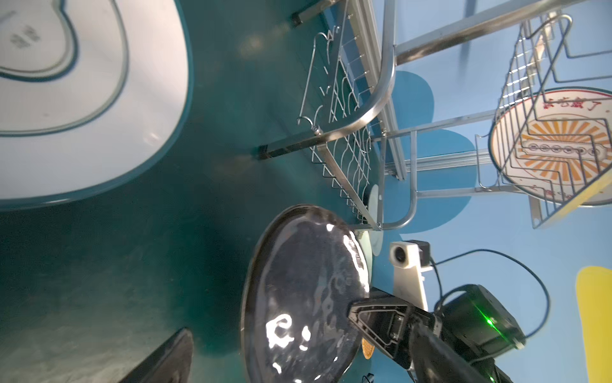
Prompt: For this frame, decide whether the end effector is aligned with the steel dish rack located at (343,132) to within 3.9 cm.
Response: nope

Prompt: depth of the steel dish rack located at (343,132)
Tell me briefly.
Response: Approximately 20.5 cm.

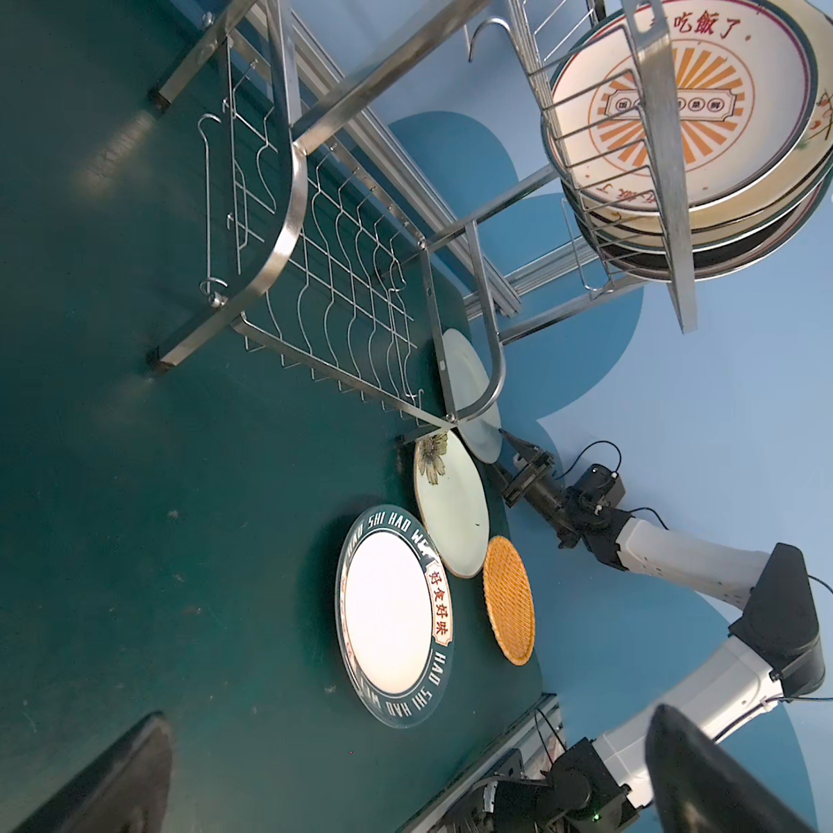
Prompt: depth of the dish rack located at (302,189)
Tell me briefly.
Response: Approximately 26.1 cm.

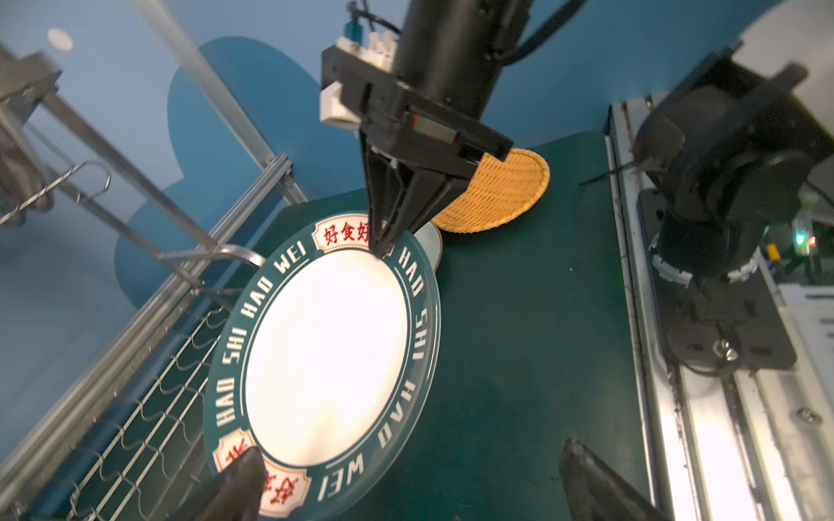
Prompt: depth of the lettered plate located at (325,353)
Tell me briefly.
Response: Approximately 20.4 cm.

